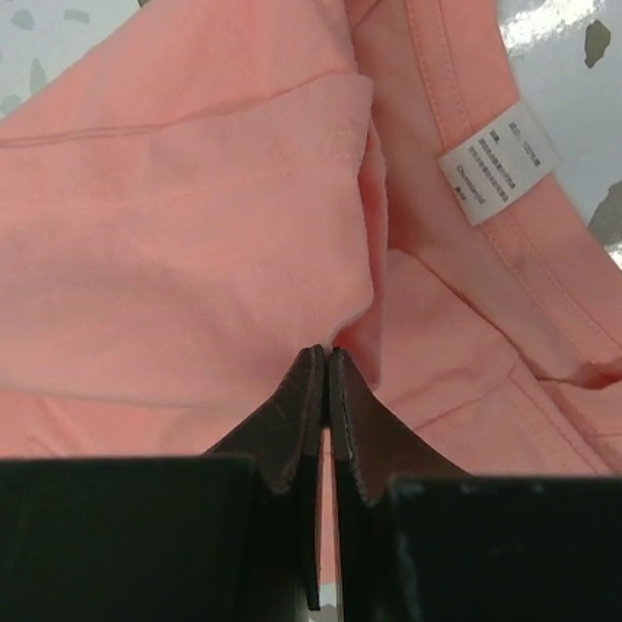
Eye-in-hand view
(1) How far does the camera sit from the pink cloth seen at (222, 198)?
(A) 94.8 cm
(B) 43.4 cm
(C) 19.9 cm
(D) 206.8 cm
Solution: C
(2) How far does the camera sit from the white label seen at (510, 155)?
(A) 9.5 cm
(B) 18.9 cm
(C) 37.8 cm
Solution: B
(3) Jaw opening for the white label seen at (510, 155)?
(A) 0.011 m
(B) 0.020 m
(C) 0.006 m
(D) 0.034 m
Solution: D
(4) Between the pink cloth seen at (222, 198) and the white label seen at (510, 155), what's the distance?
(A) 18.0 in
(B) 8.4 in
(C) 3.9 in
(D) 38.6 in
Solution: C
